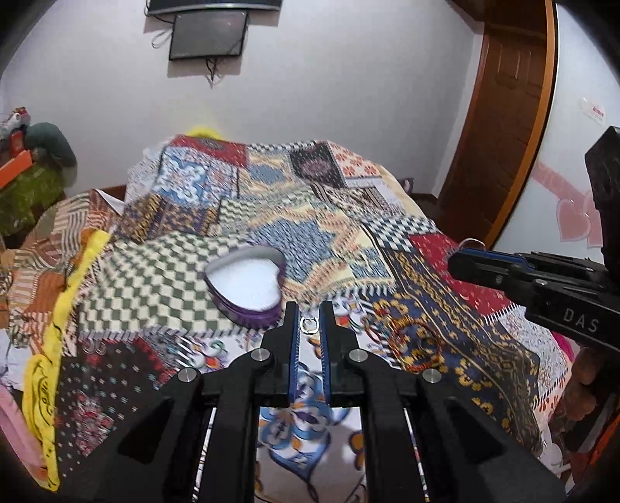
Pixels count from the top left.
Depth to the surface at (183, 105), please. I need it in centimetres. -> approximately 100 cm
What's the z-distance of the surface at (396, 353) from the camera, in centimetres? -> approximately 19 cm
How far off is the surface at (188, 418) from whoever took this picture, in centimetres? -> approximately 5 cm
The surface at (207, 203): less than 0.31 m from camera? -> nope
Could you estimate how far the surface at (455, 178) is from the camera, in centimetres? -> approximately 180 cm
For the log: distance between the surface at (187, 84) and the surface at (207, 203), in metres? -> approximately 1.03 m
